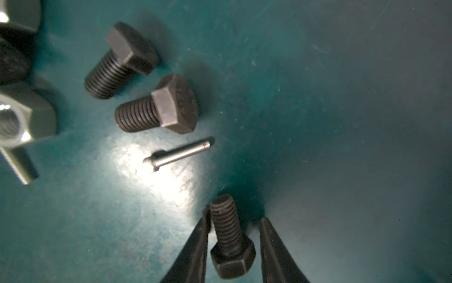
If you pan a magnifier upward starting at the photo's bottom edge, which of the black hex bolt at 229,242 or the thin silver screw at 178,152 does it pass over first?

the black hex bolt

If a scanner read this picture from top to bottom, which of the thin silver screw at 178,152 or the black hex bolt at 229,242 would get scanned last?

the black hex bolt

